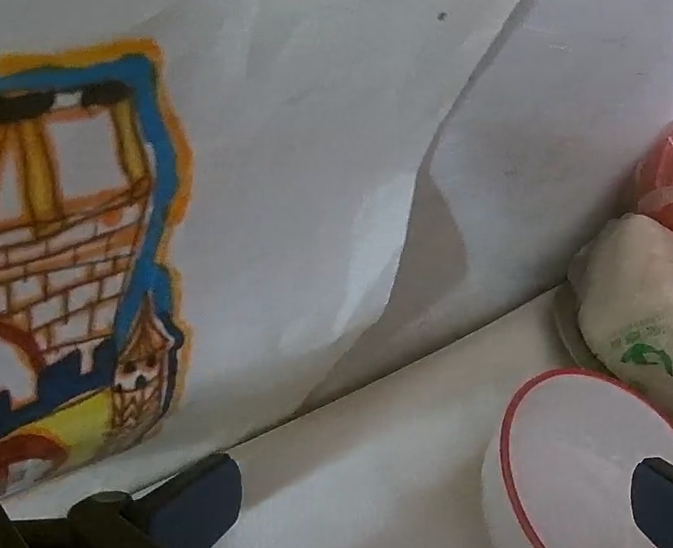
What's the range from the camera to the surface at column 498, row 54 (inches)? 5.1 inches
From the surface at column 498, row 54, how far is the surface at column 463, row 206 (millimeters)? 55 millimeters
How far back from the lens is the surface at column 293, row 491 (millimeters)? 167 millimeters
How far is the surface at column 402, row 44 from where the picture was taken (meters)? 0.105 meters
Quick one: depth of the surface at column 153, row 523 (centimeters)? 9.8 centimeters
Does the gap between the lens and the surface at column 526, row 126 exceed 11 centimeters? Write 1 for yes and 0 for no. 1
